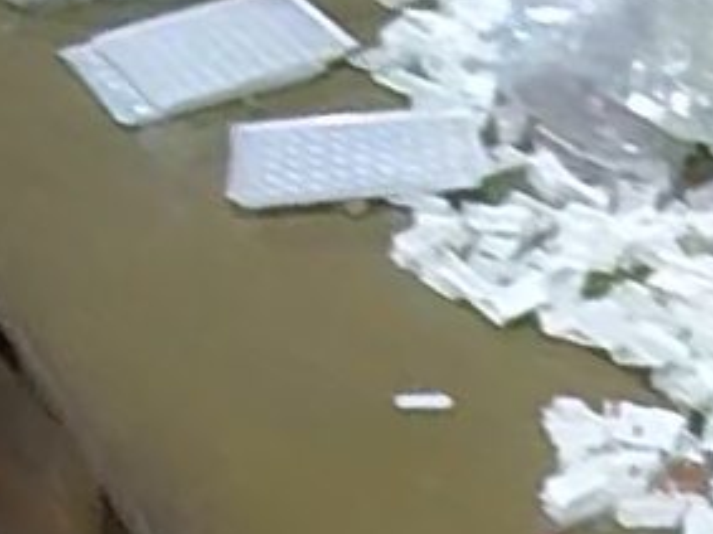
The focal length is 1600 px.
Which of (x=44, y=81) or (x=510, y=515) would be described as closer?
(x=510, y=515)

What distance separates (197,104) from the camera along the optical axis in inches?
35.29

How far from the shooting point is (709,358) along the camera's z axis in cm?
70.0

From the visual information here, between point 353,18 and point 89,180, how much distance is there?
0.246 m

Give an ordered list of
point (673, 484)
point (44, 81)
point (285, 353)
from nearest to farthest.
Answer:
point (673, 484) → point (285, 353) → point (44, 81)

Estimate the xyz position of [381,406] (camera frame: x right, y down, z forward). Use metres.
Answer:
(0.011, 0.060, 0.692)

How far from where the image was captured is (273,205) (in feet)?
2.622

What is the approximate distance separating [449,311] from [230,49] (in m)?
0.272

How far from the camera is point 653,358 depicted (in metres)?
0.701

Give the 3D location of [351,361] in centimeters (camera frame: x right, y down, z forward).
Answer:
(-0.2, 4.2, 71.6)

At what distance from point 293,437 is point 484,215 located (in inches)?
7.06

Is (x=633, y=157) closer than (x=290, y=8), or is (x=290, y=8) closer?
(x=633, y=157)

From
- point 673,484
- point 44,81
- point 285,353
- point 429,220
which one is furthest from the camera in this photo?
point 44,81

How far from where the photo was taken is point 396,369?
0.708 metres

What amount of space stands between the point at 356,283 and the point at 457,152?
0.391 ft

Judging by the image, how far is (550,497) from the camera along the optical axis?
0.636 meters

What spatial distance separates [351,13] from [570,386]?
389 millimetres

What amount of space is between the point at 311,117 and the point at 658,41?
19.7 cm

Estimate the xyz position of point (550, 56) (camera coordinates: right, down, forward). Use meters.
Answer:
(0.096, -0.105, 0.803)

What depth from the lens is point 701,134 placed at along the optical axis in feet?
2.599

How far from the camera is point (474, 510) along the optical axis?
658mm

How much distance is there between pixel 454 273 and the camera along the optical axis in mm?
760

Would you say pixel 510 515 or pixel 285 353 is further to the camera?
pixel 285 353
